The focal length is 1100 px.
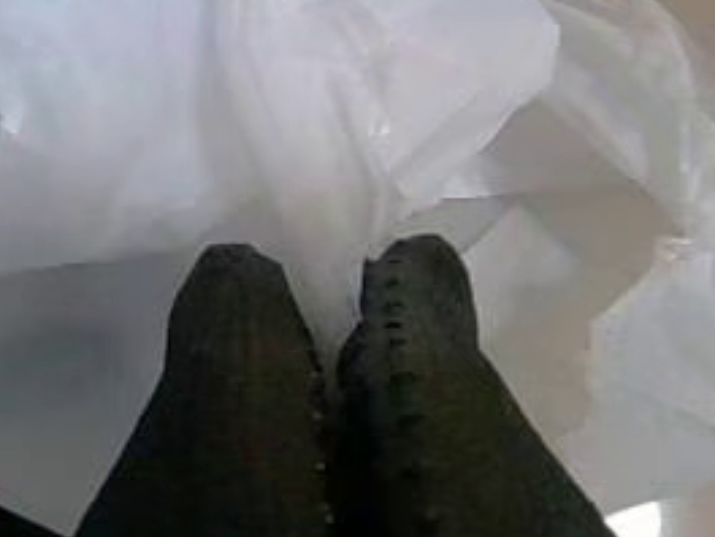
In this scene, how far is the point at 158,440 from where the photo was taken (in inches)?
2.61

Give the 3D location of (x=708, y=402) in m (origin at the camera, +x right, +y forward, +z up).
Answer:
(0.044, 0.146, -0.017)

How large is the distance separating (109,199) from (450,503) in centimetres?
5.9

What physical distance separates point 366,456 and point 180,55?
0.181 feet

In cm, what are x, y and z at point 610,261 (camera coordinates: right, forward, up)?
(3.1, 14.2, 0.1)

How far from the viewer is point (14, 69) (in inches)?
4.26

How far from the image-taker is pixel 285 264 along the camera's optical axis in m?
0.10

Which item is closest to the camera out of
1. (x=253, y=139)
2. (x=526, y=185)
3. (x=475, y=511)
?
(x=475, y=511)

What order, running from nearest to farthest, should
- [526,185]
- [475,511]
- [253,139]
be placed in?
[475,511] < [253,139] < [526,185]

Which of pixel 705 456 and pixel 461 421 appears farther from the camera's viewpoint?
pixel 705 456

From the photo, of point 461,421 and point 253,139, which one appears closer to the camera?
point 461,421

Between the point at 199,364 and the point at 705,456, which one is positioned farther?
the point at 705,456

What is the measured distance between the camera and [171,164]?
0.11 metres

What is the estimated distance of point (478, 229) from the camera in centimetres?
13.8

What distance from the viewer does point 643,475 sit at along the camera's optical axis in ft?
0.48

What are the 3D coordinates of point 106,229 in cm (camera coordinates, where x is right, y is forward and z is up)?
(-2.6, 11.1, 0.4)

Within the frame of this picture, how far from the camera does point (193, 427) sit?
66 millimetres

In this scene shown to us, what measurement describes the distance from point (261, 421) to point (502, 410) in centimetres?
1.6

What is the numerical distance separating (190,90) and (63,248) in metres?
0.02

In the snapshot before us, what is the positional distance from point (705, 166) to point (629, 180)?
1.2cm

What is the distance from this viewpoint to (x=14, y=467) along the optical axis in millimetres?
131

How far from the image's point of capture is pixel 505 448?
6.8 centimetres
